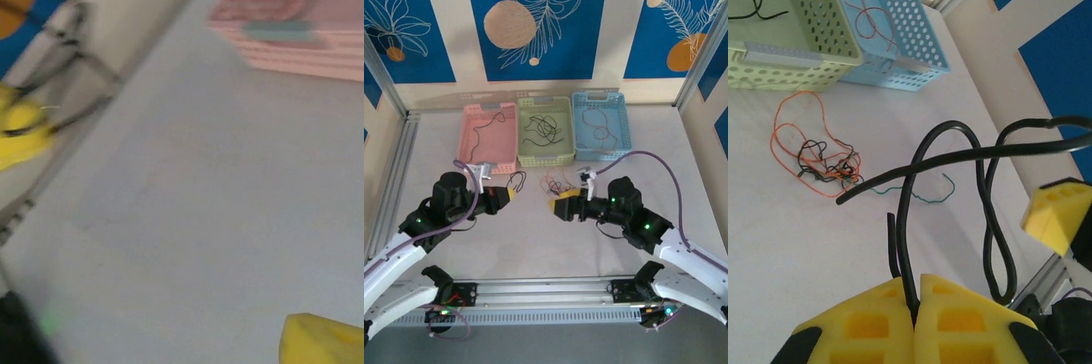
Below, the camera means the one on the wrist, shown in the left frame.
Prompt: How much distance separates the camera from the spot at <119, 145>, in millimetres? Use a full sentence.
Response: The distance from the camera to the spot at <119, 145> is 595 mm.

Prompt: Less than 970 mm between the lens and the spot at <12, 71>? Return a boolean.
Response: true

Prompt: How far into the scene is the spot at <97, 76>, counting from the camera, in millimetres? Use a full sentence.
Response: The spot at <97, 76> appears at a camera distance of 754 mm.

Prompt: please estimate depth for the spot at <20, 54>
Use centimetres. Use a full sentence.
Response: The spot at <20, 54> sits 66.4 cm from the camera.

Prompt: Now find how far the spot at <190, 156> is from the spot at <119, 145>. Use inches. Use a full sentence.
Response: The Euclidean distance from the spot at <119, 145> to the spot at <190, 156> measures 5.4 in.

